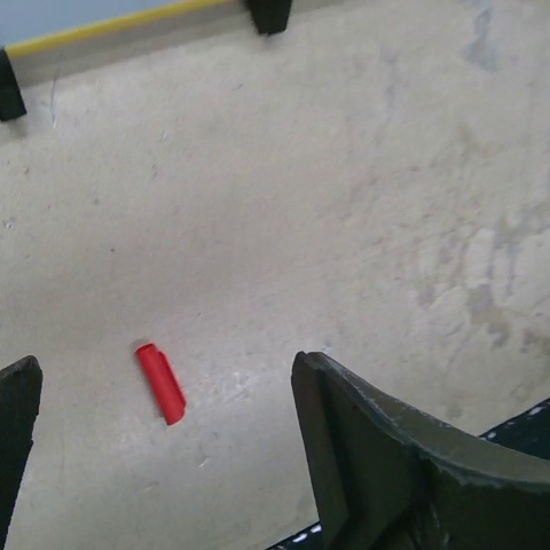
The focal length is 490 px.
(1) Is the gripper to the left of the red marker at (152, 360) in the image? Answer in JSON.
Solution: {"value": false}
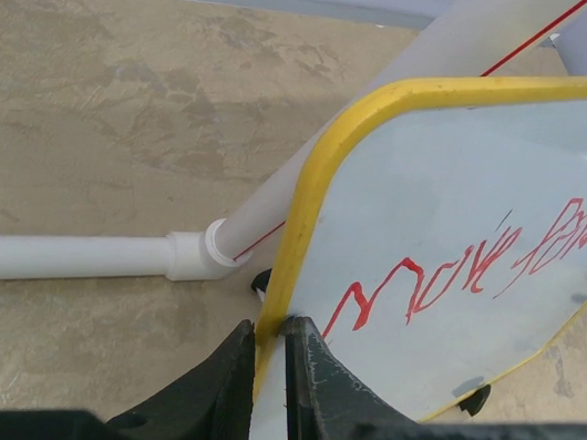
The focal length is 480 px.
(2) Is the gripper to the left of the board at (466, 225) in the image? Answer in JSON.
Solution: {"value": true}
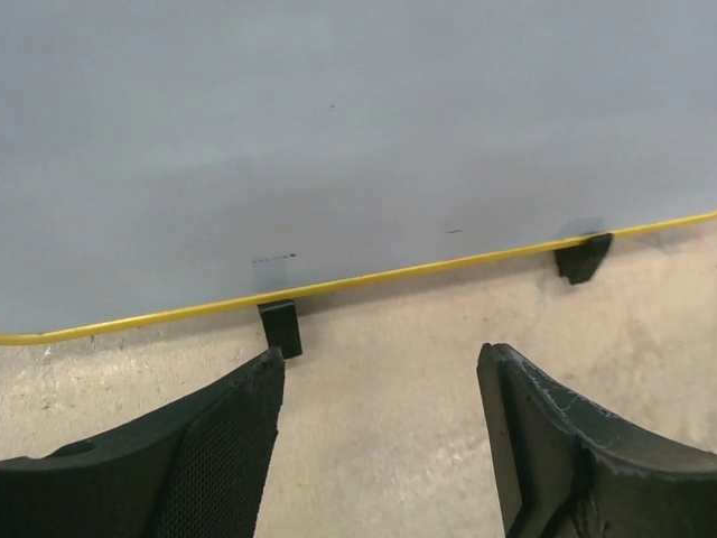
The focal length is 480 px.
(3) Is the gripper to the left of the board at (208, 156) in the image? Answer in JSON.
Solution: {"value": false}
